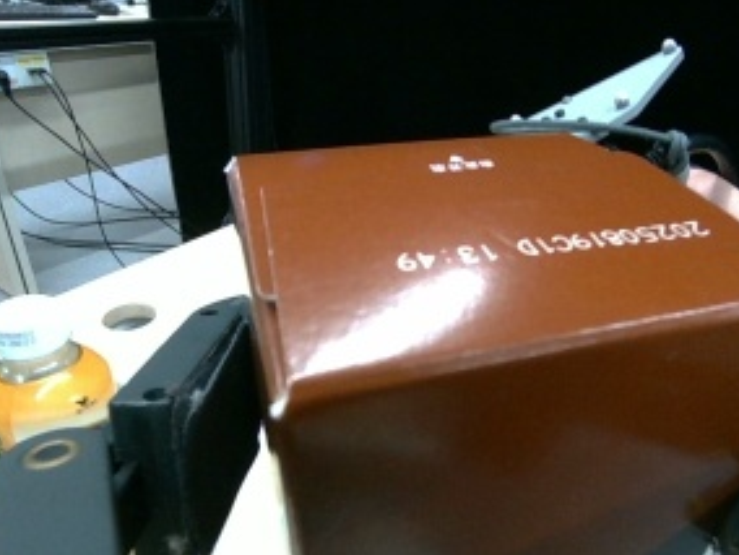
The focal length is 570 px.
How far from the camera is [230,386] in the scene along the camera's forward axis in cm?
8.3

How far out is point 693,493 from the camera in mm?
71

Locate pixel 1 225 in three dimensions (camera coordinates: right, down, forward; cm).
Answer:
(-99.7, -14.0, 157.8)

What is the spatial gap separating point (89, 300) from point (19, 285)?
129.8 cm

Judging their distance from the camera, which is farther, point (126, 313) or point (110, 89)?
point (110, 89)

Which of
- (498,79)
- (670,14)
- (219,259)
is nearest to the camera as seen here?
(219,259)

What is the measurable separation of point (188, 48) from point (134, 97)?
1.472 feet

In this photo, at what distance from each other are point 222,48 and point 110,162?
0.59 m

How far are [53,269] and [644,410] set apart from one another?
199.6 cm

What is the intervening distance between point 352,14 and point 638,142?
1135mm

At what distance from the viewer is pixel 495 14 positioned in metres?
1.06

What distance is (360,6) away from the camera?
1214 millimetres

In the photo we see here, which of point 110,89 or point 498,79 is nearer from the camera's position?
point 498,79

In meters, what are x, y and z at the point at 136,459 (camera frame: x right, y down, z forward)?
(-0.029, 0.023, 0.070)

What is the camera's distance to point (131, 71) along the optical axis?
5.619ft

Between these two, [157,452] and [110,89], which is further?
[110,89]

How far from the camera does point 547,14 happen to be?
1.01 metres

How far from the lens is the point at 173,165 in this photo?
155.0 centimetres

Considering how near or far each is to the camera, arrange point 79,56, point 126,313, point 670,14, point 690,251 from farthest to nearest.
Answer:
1. point 79,56
2. point 670,14
3. point 126,313
4. point 690,251

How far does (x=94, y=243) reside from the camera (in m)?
1.83

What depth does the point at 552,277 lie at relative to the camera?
0.200 feet

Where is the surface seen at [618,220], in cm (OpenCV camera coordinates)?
(3.2, -0.7, 7.1)

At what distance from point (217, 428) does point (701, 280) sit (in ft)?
0.21
